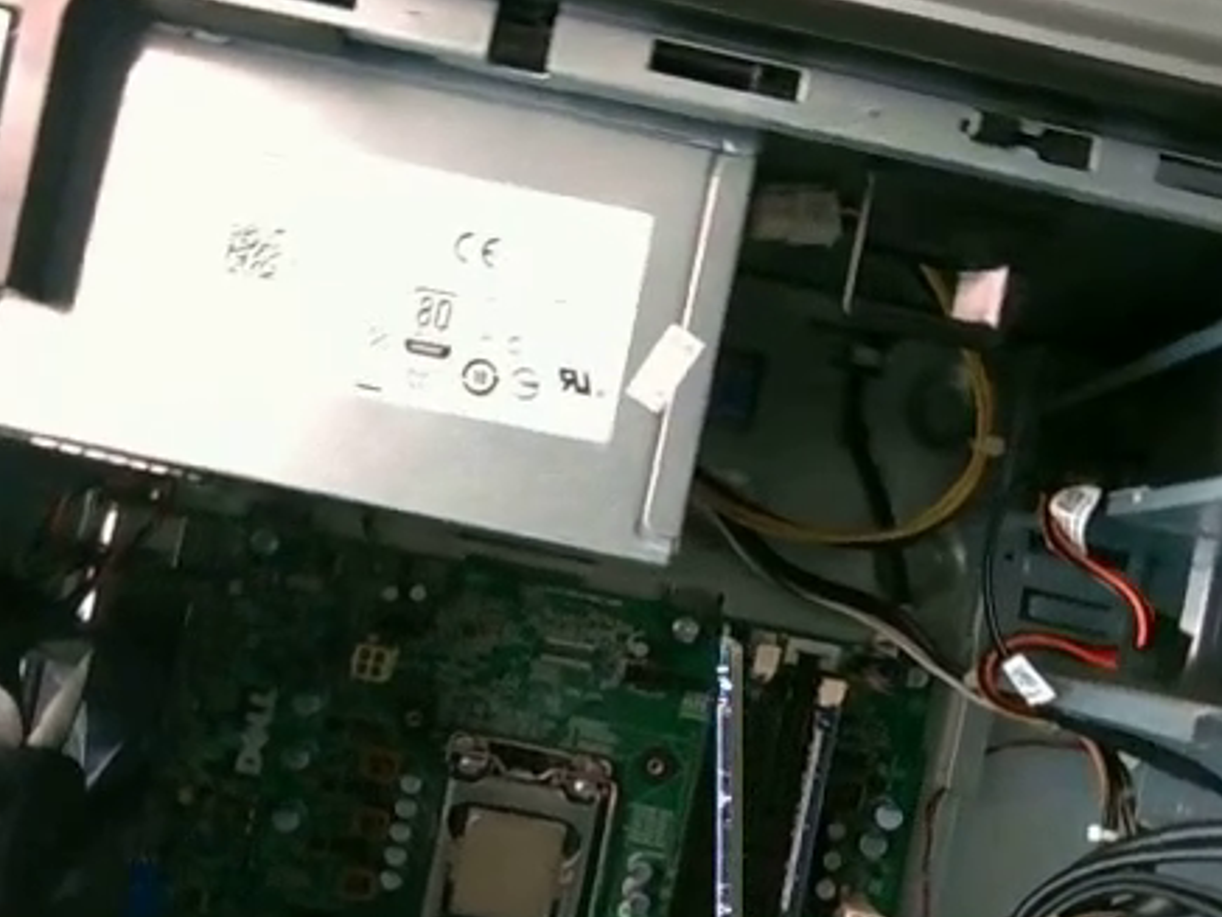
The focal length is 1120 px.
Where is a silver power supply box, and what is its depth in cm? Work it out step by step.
Position in the image: (390, 287)
Edges: (89, 224), (713, 350)
Apparent size = √((713 − 89)² + (350 − 224)²) = 637 px
Actual size ≈ 11.4 cm
Distance from the camera = focal length × actual size / apparent size = 1120 × 11.4 / 637 = 20.0 cm
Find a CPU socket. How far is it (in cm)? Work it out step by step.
Position in the image: (528, 809)
Edges: (439, 843), (599, 869)
Apparent size = √((599 − 439)² + (869 − 843)²) = 162 px
Actual size ≈ 4.9 cm
Distance from the camera = focal length × actual size / apparent size = 1120 × 4.9 / 162 = 33.9 cm
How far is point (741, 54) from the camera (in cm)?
19.3
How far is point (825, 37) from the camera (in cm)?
18.8
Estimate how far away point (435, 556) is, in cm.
34.4
